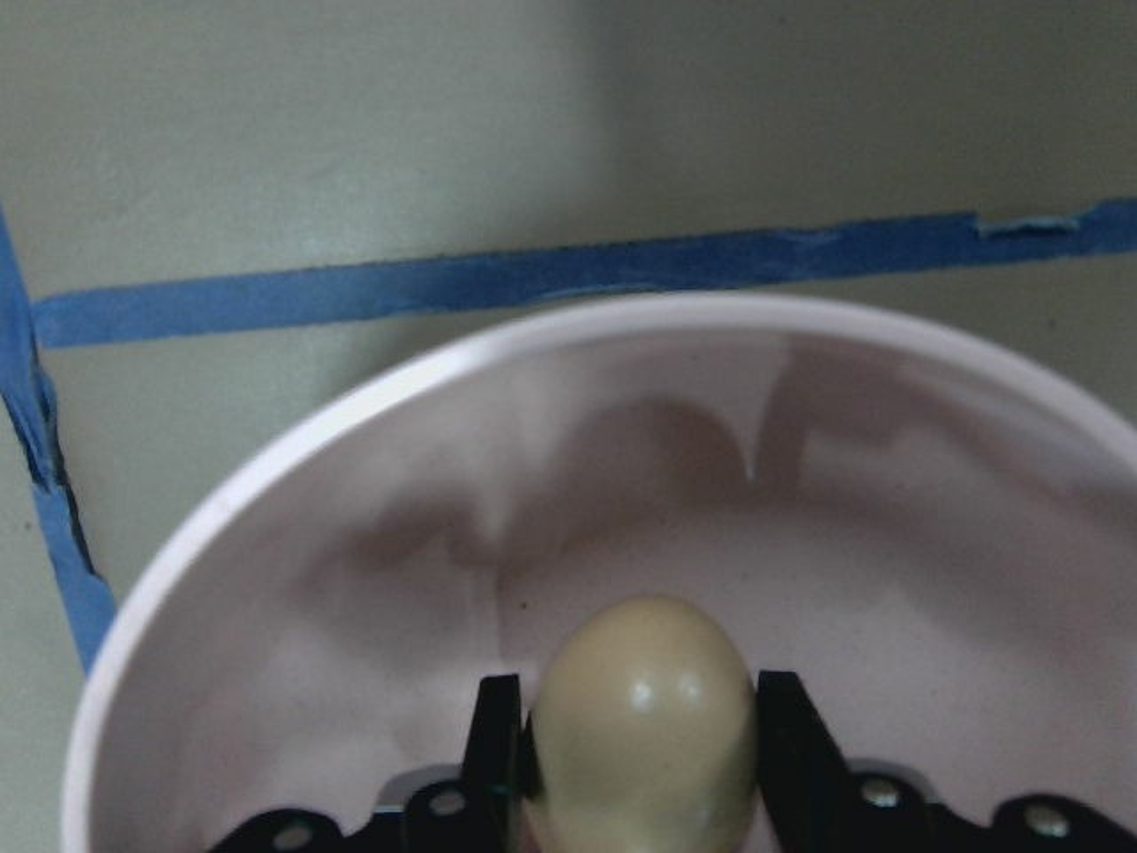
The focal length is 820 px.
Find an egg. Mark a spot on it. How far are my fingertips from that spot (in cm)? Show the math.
Where the fingertips would meet: pixel (636, 724), depth ≈ 16.0 cm
Egg: pixel (642, 709), depth ≈ 13.6 cm
Ahead = object depth - fingertip depth = 13.6 - 16.0 = -2.4 cm
Right of the fingertips ≈ -0.1 cm
Down from the fingertips ≈ -1.1 cm
Straight-line distance = √(ahead² + right² + down²) = √((-2.4)² + (-0.1)² + (-1.1)²) = 2.6 cm
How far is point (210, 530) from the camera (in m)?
0.110
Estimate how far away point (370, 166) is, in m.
0.137
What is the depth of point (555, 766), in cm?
13.8
